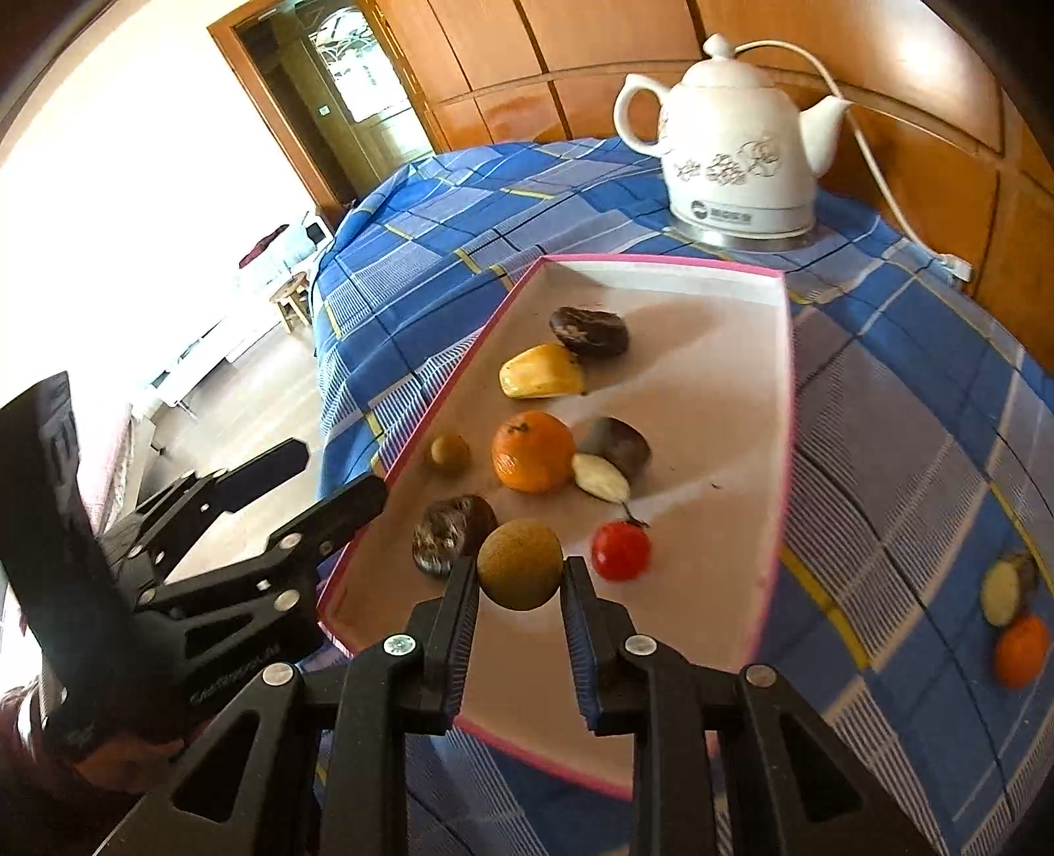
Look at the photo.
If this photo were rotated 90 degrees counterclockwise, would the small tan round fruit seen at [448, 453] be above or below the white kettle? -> below
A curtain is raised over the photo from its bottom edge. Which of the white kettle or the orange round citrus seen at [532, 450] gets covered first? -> the orange round citrus
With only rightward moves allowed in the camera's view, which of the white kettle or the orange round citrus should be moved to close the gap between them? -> the orange round citrus
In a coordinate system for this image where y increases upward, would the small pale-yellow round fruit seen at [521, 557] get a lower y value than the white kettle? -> yes
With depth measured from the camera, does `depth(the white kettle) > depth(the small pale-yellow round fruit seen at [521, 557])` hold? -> yes
